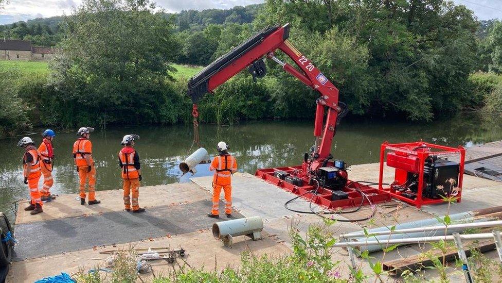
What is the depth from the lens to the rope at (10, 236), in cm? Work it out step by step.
Edge pixels: (3, 240), (16, 240)
Real size across the view ≈ 21.1 cm
Size in pixels = 16 − 3 = 13 px
Focal length ≈ 380 px
Distance = focal length × real size / size in pixels = 380 × 21.1 / 13 = 616.8 cm
